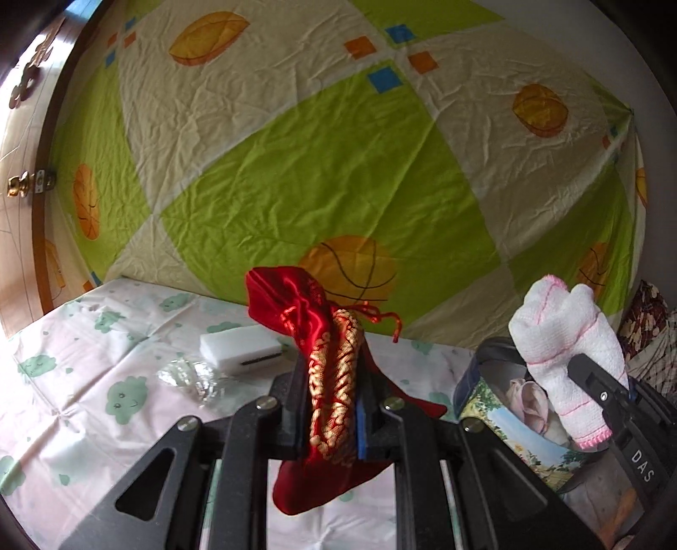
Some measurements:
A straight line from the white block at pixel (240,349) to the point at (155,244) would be 25 cm long.
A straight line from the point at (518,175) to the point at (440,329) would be 29 cm long.
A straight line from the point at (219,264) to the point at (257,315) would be 27 cm long.
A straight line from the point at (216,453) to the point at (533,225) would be 47 cm long.
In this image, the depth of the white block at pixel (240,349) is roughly 27 cm.
